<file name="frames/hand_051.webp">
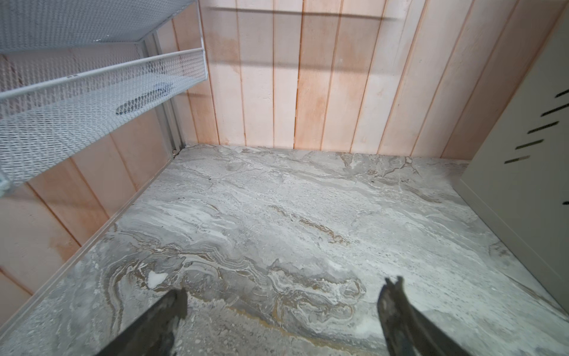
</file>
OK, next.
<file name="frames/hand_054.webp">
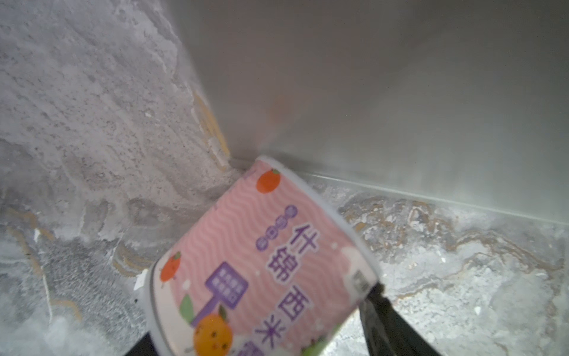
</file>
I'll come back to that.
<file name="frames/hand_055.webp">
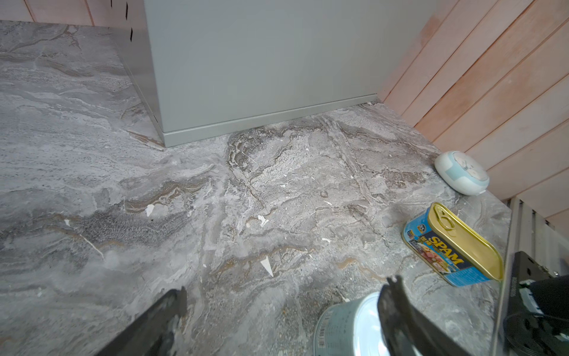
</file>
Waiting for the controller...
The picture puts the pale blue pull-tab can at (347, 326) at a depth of 5.8 inches.
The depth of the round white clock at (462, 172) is 15.6 inches.
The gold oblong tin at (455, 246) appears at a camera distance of 9.6 inches.
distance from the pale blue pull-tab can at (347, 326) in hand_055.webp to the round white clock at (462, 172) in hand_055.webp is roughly 16.5 inches
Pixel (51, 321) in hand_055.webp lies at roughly 5.5 inches from the camera.
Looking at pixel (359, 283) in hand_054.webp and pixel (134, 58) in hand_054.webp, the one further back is pixel (134, 58) in hand_054.webp.
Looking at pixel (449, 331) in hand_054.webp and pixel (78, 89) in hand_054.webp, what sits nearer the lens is pixel (78, 89) in hand_054.webp.
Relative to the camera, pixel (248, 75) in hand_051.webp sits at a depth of 16.4 inches.
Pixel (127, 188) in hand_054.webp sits 4.8 inches from the camera.
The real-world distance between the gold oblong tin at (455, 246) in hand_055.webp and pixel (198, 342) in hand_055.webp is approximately 11.7 inches.
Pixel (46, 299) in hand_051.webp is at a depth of 7.9 inches.
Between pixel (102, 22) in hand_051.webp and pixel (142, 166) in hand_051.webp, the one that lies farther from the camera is pixel (142, 166) in hand_051.webp.
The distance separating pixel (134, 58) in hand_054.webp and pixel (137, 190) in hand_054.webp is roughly 3.1 inches.
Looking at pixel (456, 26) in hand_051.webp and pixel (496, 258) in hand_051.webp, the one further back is pixel (456, 26) in hand_051.webp.
